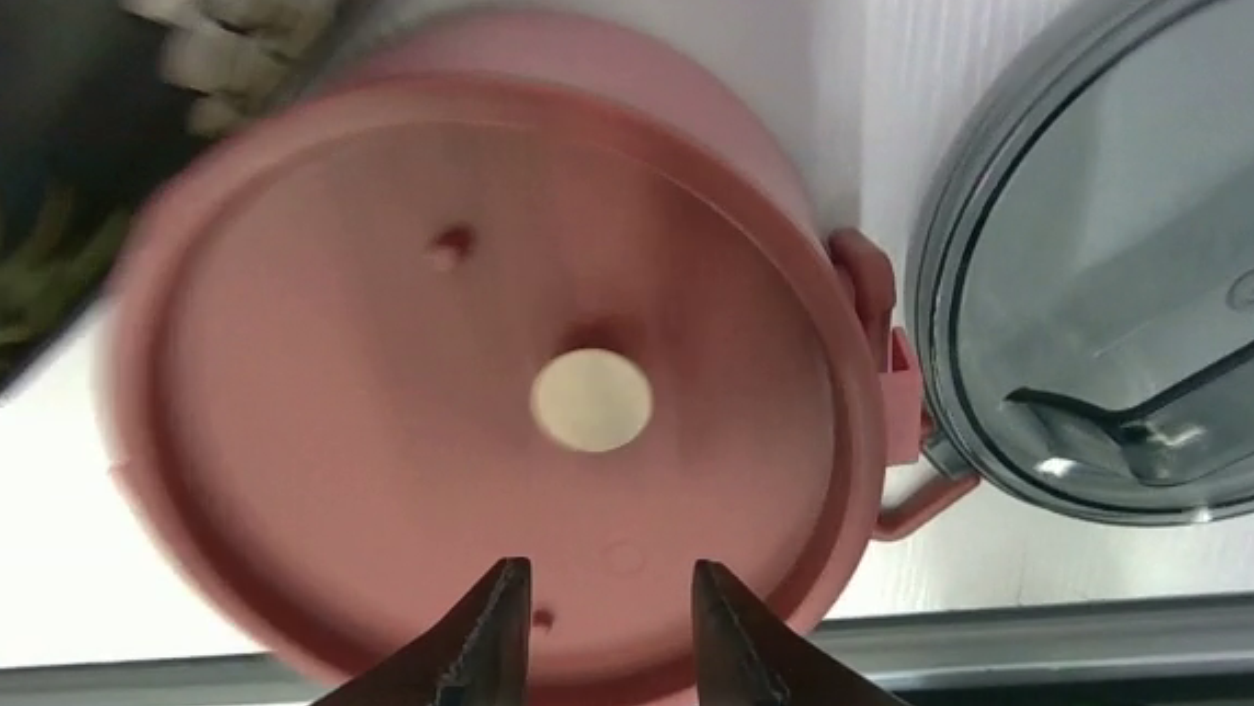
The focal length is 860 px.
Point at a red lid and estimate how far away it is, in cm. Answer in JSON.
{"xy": [448, 323], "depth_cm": 15.3}
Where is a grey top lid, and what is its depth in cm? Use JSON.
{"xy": [1110, 262], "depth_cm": 19.3}
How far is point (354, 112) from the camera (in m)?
0.127
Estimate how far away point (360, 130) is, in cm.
12.8
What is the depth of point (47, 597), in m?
0.289
